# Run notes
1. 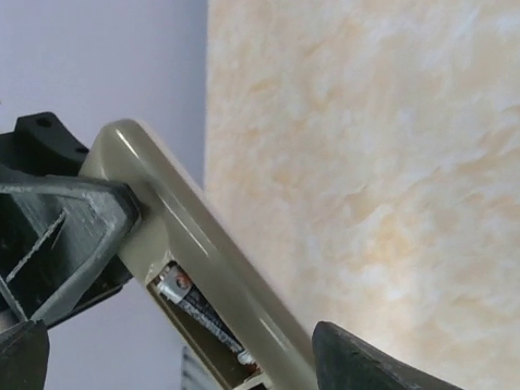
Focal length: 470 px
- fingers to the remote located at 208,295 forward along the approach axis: 17 millimeters
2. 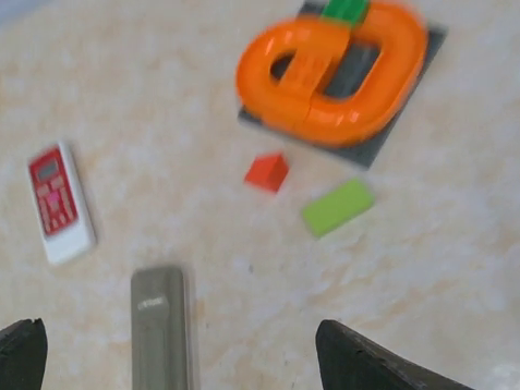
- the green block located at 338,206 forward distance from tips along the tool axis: 193 millimeters
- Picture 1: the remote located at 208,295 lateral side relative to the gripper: Right
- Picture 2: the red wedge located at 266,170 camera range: 392 millimeters
